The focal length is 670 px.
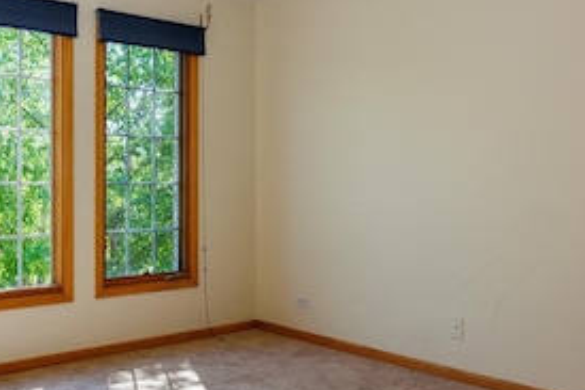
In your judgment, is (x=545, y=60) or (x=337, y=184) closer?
(x=545, y=60)

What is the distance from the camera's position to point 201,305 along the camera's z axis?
513cm

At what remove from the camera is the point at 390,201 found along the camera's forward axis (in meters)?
4.74

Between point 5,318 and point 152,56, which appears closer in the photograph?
point 5,318

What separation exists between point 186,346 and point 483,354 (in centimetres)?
195

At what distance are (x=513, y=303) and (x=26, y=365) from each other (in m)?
2.94

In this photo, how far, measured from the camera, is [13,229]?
403 cm

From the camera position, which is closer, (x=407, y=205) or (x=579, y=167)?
(x=579, y=167)

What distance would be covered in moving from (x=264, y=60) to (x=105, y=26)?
150 centimetres

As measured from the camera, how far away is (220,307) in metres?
5.28

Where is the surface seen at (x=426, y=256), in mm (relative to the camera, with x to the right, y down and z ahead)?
(811, 394, 4565)

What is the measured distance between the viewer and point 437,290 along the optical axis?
4514 millimetres

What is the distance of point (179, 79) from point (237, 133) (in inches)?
25.9

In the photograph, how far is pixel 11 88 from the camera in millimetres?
4008

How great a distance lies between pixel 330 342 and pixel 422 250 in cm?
101

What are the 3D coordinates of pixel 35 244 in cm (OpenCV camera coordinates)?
(-169, 33, 416)

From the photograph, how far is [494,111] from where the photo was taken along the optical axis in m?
4.27

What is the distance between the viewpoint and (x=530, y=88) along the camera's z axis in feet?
13.5

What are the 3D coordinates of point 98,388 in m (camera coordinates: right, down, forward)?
(-1.12, 1.13, 3.74)

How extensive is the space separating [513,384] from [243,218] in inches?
88.9

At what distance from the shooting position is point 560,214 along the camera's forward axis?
13.2ft
